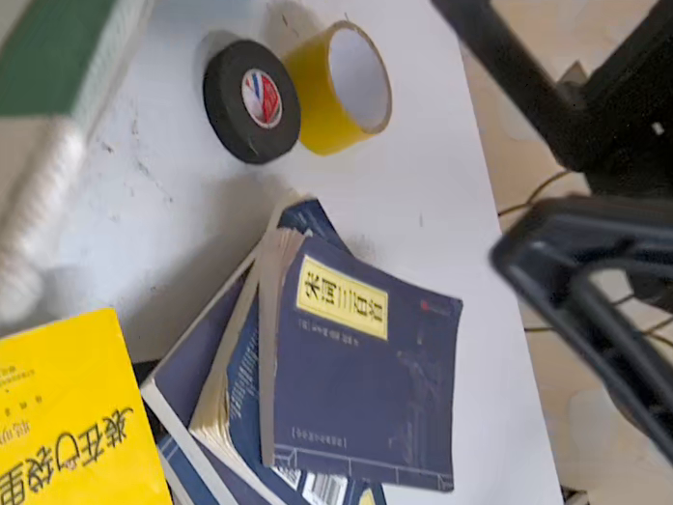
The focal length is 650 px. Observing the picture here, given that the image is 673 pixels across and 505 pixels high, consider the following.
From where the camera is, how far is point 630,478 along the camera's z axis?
820 millimetres

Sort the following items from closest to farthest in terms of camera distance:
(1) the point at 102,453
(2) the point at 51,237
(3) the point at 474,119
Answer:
(2) the point at 51,237
(1) the point at 102,453
(3) the point at 474,119

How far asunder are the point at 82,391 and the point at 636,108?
243mm

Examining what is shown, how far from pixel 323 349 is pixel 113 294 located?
0.132 m

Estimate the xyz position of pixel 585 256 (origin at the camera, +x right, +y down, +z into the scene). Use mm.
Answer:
(42, 1, 133)

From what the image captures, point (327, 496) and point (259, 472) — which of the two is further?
point (327, 496)

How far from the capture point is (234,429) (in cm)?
34.3

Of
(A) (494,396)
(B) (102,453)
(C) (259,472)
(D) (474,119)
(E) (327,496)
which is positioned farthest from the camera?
(D) (474,119)

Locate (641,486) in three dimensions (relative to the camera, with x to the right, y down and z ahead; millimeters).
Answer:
(320, 245, 815)

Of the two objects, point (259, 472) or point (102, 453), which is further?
point (259, 472)

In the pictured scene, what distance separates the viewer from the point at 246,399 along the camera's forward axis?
1.176 feet

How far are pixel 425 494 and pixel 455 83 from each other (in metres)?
0.432

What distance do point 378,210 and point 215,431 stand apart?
32.9cm

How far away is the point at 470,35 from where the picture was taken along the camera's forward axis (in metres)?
0.205

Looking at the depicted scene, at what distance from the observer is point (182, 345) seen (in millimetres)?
350

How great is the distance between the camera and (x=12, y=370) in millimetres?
267

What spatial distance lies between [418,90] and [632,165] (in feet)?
1.691

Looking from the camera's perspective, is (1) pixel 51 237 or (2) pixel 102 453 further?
(2) pixel 102 453

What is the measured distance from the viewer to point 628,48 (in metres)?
0.212

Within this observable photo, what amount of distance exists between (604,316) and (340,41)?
0.436 meters

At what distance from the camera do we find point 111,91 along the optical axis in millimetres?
94

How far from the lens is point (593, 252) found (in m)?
0.133

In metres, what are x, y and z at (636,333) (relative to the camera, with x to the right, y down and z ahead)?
(0.055, 0.015, 0.143)
